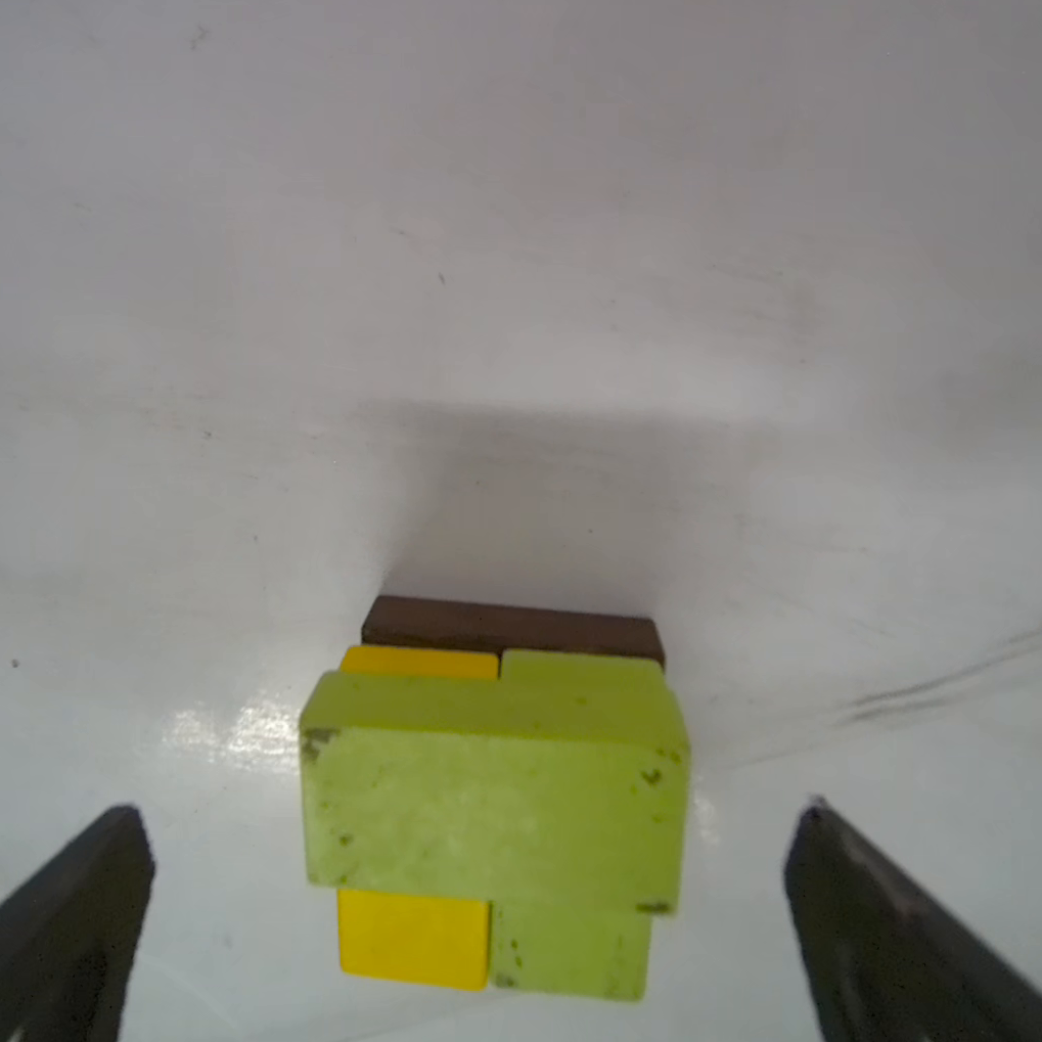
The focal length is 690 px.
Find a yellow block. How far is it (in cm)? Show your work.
Position in the image: (402, 937)
Endpoints: (339, 933), (487, 946)
Size in pixels = sqrt((487 - 339)^2 + (946 - 933)^2) = 149 px
Physical size ≈ 2.9 cm
Depth = focal length * physical size / size in pixels = 690 * 2.9 / 149 = 13.4 cm
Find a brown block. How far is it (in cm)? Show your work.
Position in the image: (402, 622)
Endpoints: (366, 619), (660, 642)
Size in pixels = sqrt((660 - 366)^2 + (642 - 619)^2) = 295 px
Physical size ≈ 6.0 cm
Depth = focal length * physical size / size in pixels = 690 * 6.0 / 295 = 14.0 cm
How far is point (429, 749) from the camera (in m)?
0.107
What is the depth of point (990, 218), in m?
0.120
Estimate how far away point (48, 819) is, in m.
0.175
